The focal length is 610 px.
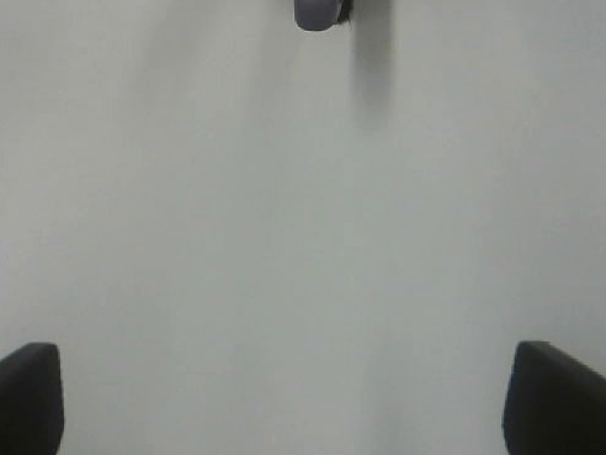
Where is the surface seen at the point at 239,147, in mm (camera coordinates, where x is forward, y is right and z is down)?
(452, -47, -59)

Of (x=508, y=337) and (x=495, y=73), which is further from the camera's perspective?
(x=495, y=73)

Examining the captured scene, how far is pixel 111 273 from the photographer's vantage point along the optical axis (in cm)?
40.8

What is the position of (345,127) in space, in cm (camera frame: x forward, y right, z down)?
(45.8, 3.1, -7.4)

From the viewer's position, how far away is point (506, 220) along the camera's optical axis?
0.422m

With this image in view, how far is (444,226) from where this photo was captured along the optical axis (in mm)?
420

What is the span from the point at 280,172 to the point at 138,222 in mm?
106

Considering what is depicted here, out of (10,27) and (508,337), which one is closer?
(508,337)

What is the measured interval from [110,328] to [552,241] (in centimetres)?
29.4

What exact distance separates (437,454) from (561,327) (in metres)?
0.111

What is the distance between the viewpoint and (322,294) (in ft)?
1.311

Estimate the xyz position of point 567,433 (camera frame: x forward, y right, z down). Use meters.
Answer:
(0.101, 0.042, 0.033)

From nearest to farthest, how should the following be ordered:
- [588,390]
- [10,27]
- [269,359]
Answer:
[588,390] < [269,359] < [10,27]

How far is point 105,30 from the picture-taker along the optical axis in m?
0.507

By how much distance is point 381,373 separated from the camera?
377mm

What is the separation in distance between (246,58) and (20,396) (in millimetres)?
424

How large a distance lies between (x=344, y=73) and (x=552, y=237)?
0.640 ft

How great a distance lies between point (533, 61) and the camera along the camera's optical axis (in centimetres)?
48.3

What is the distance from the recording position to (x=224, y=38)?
502mm

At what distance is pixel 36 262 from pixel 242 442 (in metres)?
0.184

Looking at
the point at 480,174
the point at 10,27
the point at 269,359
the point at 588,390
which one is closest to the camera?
the point at 588,390

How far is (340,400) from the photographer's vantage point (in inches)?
14.56

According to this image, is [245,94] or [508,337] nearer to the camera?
[508,337]
